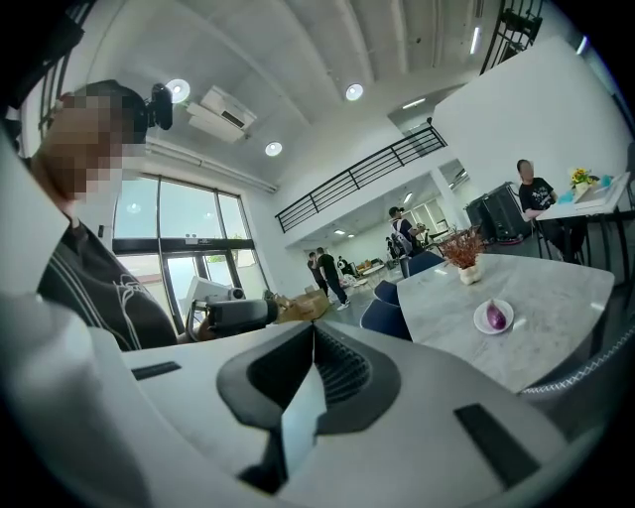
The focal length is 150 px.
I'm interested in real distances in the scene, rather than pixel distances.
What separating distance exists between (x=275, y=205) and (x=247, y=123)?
10.111ft

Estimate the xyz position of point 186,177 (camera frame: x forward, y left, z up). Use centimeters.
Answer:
(299.4, 343.1, 193.4)

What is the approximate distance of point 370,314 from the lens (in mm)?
650

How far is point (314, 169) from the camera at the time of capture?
489.9 centimetres

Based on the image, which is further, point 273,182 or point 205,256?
point 273,182

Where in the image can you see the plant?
(463, 253)

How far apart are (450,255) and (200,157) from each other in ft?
16.329

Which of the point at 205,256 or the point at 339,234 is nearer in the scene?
the point at 205,256

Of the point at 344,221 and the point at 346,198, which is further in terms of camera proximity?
the point at 344,221

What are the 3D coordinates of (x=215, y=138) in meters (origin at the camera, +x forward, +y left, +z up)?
(3.285, 2.916, 3.264)

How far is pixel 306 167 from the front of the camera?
16.403 ft

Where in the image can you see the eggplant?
(496, 317)

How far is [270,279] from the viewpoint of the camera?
172.97 inches

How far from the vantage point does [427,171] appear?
339.3 cm

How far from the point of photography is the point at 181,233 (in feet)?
9.025

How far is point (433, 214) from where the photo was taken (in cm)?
566.2

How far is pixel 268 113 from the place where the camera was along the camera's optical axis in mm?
3522

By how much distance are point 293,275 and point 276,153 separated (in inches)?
161.01

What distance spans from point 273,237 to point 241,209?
1.451m
